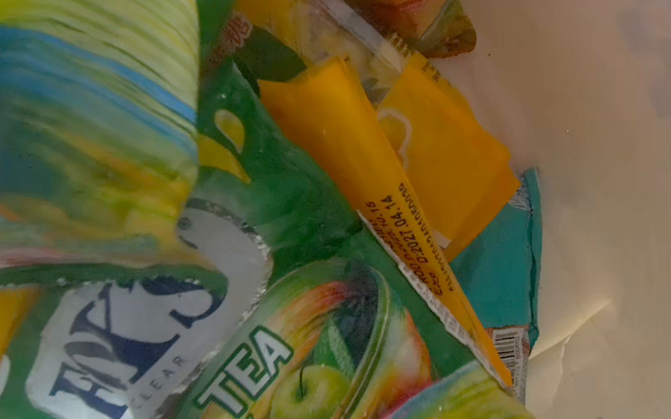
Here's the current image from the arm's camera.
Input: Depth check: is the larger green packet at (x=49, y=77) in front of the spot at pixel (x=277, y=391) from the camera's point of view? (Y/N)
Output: Y.
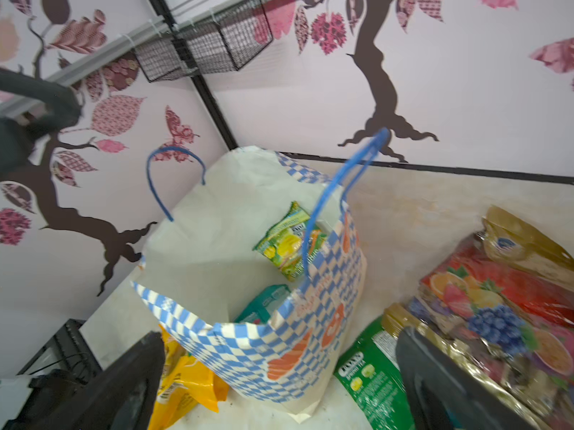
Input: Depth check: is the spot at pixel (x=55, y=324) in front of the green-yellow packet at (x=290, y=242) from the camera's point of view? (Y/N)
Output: N.
